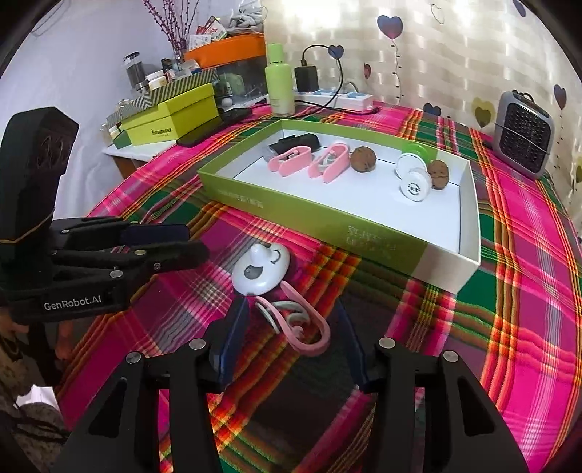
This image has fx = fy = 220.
> If depth keying removed only the more distant of the green bottle seen at (277,72) and the white round gadget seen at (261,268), would the white round gadget stay in the picture?
yes
> With scissors working up from the picture's bottom, which of the white round gadget or the pink clip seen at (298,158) do they reach first?
the white round gadget
> Going from the bottom of the image toward the top, which do you get to later: the pink clip or the green bottle seen at (277,72)?
the green bottle
